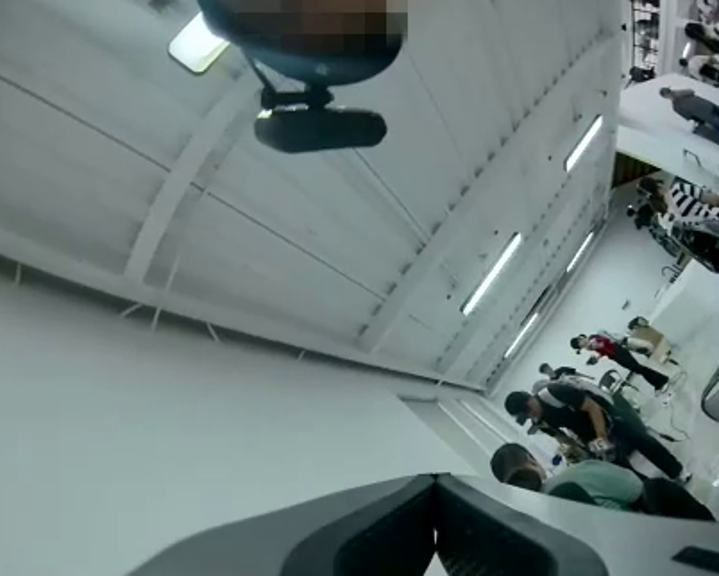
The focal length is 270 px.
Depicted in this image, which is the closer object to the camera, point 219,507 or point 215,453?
point 219,507

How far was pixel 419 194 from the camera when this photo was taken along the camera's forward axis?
7.591ft

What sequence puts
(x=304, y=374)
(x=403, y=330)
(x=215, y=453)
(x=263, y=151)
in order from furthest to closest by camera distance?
(x=403, y=330) > (x=304, y=374) > (x=263, y=151) > (x=215, y=453)

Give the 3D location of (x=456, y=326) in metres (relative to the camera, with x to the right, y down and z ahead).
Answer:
(1.438, 0.554, 3.816)

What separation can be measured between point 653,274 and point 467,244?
225.45 inches

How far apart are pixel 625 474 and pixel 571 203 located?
5.308 m

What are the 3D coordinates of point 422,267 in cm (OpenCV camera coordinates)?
(60.7, -21.1, 261.0)

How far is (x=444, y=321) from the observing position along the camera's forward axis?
3519 millimetres

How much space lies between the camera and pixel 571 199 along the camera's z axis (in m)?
4.090

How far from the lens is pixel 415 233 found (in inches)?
98.76

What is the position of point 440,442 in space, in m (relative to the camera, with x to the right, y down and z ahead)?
(0.659, 1.337, 2.007)

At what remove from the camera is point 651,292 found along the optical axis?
4061mm

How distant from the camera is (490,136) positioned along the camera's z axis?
7.897 ft

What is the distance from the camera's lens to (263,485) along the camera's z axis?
33.40 inches

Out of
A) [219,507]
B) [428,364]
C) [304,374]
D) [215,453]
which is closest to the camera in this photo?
[219,507]

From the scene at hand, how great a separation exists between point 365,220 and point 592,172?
5211mm

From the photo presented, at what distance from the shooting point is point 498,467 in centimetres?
88.9

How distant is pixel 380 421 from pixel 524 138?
3213 millimetres

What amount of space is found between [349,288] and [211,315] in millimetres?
1132

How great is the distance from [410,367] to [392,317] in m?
0.972

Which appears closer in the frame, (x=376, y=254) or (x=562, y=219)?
(x=376, y=254)

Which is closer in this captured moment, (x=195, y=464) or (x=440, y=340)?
(x=195, y=464)

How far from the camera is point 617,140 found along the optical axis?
3961mm
